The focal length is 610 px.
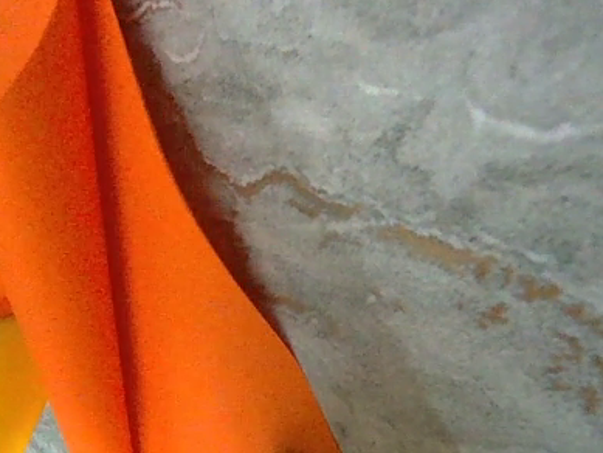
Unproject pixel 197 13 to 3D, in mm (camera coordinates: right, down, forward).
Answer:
(-12, -25, 73)

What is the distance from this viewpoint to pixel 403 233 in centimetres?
6.2

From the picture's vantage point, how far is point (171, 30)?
0.253 feet

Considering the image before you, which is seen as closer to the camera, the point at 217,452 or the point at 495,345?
the point at 495,345

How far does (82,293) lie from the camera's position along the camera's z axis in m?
0.098

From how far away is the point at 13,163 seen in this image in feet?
0.277

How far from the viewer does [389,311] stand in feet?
0.218

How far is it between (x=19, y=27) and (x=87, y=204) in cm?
3.2

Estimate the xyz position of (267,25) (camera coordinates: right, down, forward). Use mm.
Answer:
(-4, -21, 66)

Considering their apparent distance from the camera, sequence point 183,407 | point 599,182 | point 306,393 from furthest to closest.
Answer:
point 183,407
point 306,393
point 599,182

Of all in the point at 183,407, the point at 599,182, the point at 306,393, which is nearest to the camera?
the point at 599,182

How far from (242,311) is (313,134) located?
0.096ft

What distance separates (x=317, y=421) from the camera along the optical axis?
0.082 meters

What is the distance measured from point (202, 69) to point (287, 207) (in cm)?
2.0

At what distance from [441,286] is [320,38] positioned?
0.090 feet

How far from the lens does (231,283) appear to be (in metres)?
0.083

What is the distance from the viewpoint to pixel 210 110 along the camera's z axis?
7.7 centimetres

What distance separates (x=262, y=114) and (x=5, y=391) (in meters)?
0.095

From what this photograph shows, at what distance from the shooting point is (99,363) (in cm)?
10.6

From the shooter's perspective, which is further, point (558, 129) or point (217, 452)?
point (217, 452)

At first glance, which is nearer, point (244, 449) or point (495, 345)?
point (495, 345)

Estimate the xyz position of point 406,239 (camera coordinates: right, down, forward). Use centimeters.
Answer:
(1.1, 0.1, 6.2)
